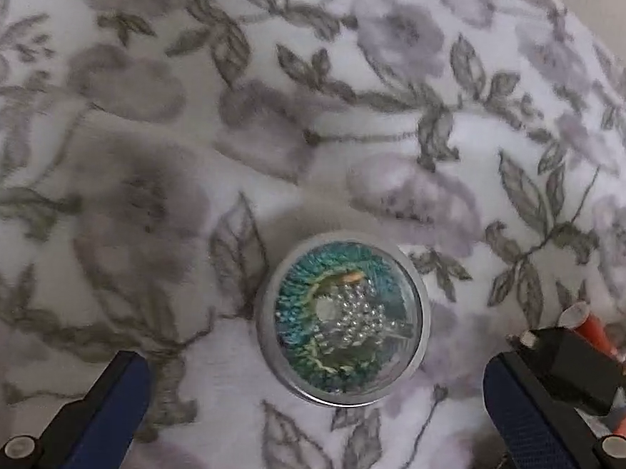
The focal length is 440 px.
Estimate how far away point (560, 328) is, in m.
0.189
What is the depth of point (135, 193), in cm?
18.6
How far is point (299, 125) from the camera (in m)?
0.217
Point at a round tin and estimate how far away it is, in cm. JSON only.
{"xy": [342, 310], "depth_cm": 16.9}
